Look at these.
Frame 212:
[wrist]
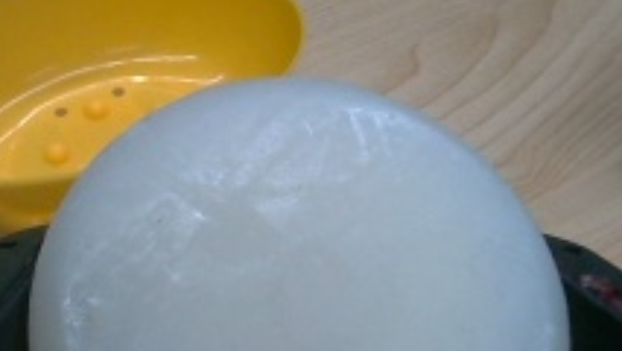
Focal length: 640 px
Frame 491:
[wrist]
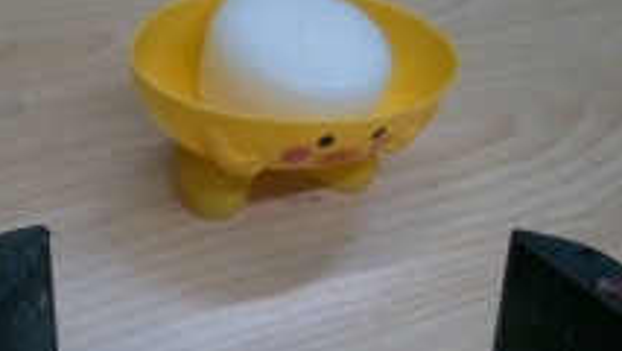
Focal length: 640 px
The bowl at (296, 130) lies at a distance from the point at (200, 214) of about 2 inches.
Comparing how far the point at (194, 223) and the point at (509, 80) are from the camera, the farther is the point at (509, 80).
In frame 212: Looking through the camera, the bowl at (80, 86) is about 8 inches away.
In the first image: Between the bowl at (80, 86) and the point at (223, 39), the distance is 2 inches.
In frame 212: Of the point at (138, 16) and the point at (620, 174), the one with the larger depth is the point at (620, 174).
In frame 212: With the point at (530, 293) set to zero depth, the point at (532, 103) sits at 8 inches.
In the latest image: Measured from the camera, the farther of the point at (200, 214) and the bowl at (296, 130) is the point at (200, 214).
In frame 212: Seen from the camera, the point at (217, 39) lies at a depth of 8 inches.
